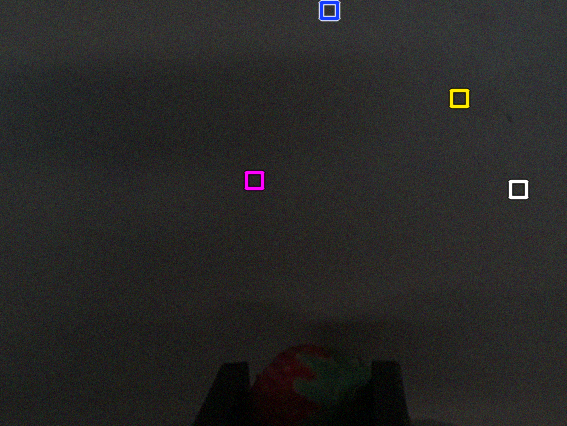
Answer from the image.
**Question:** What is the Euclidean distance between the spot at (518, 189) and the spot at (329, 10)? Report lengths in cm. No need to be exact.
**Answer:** approx 8 cm

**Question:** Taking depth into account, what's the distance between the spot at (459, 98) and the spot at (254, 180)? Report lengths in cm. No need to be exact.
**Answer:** I'd say 6 cm.

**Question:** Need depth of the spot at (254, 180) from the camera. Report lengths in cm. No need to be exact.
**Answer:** It's 18 cm away.

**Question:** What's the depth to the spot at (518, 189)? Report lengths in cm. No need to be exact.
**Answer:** It's 17 cm away.

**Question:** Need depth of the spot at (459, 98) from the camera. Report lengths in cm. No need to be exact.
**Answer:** Looks like 17 cm.

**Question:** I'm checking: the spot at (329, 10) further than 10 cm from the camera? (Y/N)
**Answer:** Y

